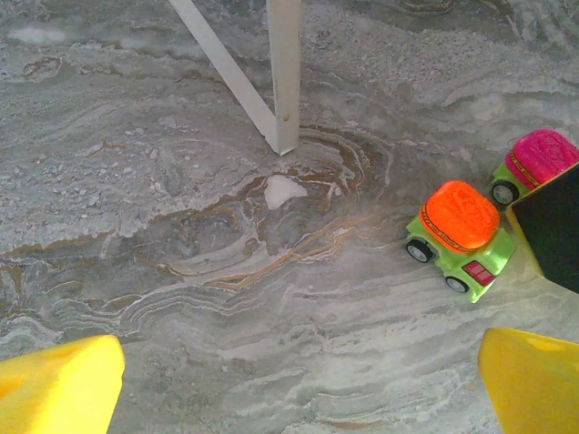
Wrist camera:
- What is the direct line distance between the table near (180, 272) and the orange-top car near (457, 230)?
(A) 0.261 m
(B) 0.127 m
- B
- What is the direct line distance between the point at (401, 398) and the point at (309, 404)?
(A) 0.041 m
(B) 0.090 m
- A
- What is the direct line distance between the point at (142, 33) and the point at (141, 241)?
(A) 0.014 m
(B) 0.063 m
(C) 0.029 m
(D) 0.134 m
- D
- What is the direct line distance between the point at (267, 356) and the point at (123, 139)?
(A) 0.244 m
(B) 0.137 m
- B
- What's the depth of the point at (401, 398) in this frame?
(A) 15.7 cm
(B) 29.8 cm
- A
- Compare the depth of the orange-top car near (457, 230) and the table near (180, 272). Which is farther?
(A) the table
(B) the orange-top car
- A
